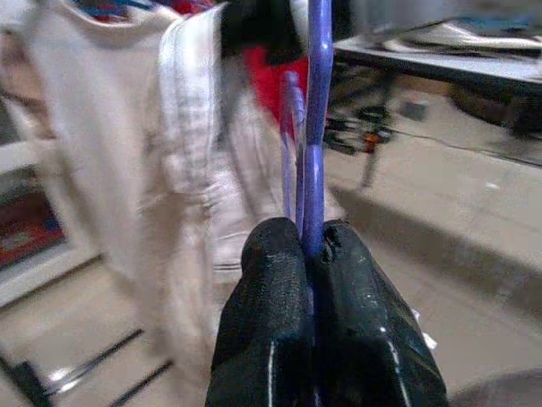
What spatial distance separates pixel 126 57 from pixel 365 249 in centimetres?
59.7

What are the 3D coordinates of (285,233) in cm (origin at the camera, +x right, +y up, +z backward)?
(0.3, -0.7, -8.0)

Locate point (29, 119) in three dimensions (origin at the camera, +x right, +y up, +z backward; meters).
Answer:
(-0.410, 0.142, -0.618)

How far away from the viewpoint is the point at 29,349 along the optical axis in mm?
912

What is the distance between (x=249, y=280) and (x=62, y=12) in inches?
24.49

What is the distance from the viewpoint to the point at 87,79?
584 mm

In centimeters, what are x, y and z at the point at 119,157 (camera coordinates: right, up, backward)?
(-27.0, 8.2, -65.4)

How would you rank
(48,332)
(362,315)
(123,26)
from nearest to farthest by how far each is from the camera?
(362,315)
(123,26)
(48,332)

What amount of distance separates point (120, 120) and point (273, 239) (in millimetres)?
622

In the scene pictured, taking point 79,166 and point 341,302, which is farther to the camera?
point 79,166

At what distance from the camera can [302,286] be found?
0.07 metres

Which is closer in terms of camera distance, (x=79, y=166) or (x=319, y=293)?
(x=319, y=293)

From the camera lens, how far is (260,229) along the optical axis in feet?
0.28

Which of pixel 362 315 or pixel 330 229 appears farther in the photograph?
pixel 330 229

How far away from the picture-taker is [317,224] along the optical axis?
0.267 ft

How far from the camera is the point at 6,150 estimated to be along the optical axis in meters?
0.88

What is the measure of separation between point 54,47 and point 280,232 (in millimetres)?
632

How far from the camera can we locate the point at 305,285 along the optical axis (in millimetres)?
68

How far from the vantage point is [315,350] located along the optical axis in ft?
0.21

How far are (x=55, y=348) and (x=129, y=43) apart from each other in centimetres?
78.1

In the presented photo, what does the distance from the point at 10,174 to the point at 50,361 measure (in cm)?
48.5

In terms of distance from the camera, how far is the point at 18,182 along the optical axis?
3.189 feet

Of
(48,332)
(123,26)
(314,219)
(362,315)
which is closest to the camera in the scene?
(362,315)
